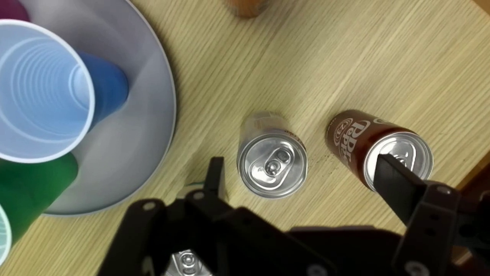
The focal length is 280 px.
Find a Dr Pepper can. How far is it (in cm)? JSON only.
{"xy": [356, 141], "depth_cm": 23.7}
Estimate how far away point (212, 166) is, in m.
0.142
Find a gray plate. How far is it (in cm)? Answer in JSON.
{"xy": [153, 115], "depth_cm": 30.8}
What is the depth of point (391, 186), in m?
0.143
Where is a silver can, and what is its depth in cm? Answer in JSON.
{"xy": [272, 165], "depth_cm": 21.6}
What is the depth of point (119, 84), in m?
0.265
